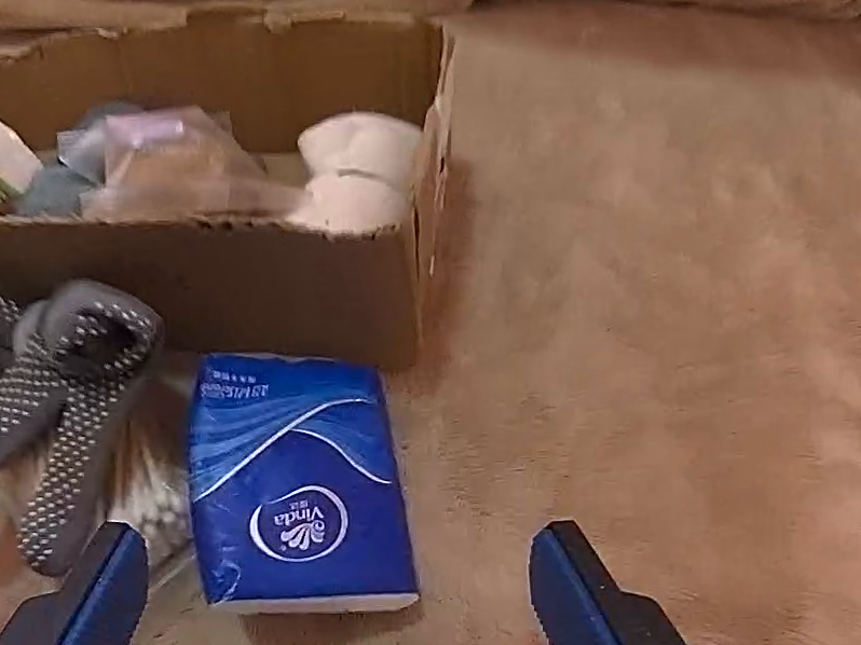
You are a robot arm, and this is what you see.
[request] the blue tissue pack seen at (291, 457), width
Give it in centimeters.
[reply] 5.5 cm.
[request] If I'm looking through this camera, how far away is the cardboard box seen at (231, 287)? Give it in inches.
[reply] 7.6 in.
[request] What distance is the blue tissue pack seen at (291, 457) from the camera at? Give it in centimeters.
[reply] 17.3 cm.
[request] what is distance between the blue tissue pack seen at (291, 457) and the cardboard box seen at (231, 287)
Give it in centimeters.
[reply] 5.5 cm.
